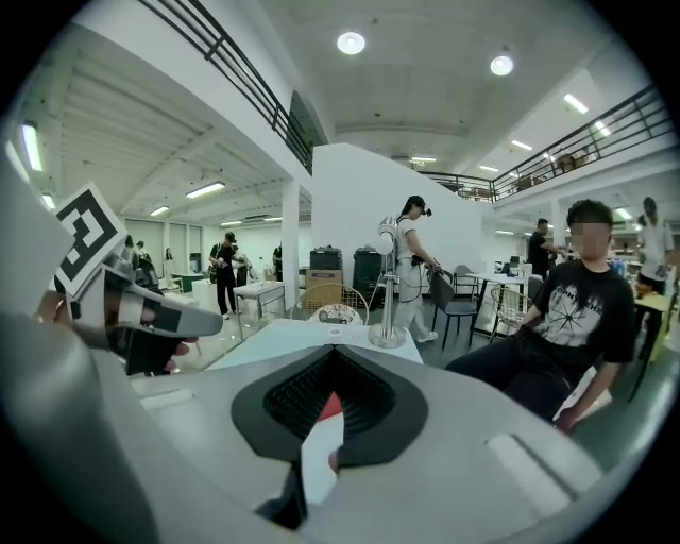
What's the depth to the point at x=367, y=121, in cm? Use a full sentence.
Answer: In this image, the depth of the point at x=367, y=121 is roughly 442.7 cm.
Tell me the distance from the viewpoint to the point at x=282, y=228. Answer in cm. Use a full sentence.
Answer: Seen from the camera, the point at x=282, y=228 lies at a depth of 277.4 cm.
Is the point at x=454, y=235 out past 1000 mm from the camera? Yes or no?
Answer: Yes
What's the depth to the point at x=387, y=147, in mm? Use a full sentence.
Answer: The point at x=387, y=147 lies at roughly 5301 mm from the camera.
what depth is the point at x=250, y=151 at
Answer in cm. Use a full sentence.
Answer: The range from the camera to the point at x=250, y=151 is 172.4 cm.
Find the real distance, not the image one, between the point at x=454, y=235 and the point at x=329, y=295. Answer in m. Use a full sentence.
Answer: As the crow flies, the point at x=454, y=235 to the point at x=329, y=295 is 2.798 m.
